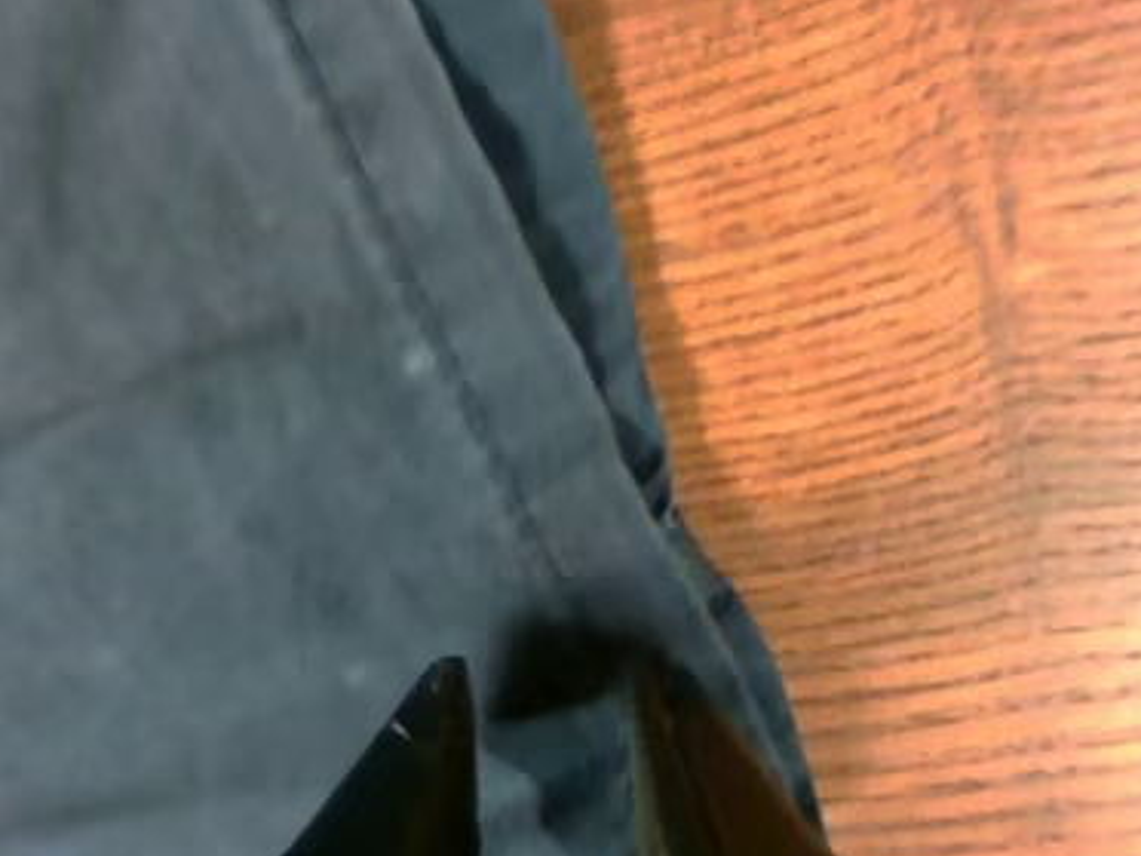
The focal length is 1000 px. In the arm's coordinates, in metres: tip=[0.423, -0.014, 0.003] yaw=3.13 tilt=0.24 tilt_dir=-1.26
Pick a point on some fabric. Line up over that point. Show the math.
Fabric: pixel (133, 421)
Where the gripper would land: (583, 652)
Gap right in the image ≈ -0.049 m
Gap up in the image ≈ 0.022 m
Image right, in the arm's axes = (cos(yaw), sin(yaw)) = (cos(3.13), sin(3.13)) = (-1.000, 0.012)
Image up, in the arm's axes = (-sin(yaw), cos(yaw)) = (-0.012, -1.000)
Move = gap right × image right + gap up × image up = -0.049 × (-1.000, 0.012) + 0.022 × (-0.012, -1.000) = (0.049, -0.023) m
Goal = tip + move = (0.423, -0.014) + (0.049, -0.023) = (0.472, -0.037) m
Distance to move = √(0.049² + (-0.023)²) = 0.054 m
Lined up to begin with (within 0.02 m)? 0.054 ≥ 0.02, so no
